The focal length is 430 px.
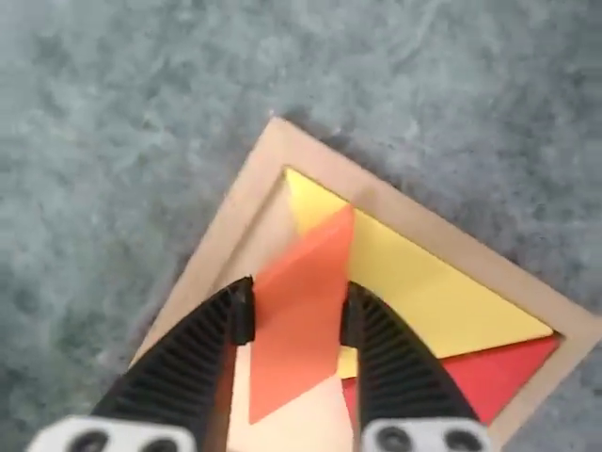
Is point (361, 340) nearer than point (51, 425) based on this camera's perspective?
Yes

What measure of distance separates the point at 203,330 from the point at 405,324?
5.0 cm

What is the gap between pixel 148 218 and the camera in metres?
0.130

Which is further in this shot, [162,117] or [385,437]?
[162,117]

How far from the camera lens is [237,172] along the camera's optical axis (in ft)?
0.411

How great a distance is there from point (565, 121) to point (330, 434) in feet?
0.406

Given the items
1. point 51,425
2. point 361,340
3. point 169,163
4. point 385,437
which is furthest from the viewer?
point 51,425

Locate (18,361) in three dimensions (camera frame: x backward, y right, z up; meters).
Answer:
(-0.146, -0.095, -0.048)

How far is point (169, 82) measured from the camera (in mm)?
118

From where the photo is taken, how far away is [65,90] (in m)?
0.120

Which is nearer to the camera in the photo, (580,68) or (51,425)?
(580,68)

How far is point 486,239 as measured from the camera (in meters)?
0.131

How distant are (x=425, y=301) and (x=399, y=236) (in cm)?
2.2

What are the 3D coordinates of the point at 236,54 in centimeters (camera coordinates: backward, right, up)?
(-11.6, -1.6, 4.5)

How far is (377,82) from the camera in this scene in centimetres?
11.7

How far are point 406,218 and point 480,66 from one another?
0.045 metres

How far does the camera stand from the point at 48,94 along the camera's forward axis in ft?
0.394

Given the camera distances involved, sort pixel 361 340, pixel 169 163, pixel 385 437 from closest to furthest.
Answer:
pixel 385 437 < pixel 361 340 < pixel 169 163

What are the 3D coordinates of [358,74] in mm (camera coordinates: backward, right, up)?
(-117, 17, 40)

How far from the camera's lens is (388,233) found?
12.3 centimetres

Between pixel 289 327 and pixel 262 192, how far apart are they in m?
0.041

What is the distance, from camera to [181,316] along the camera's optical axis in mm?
134

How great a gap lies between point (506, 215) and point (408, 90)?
0.156ft
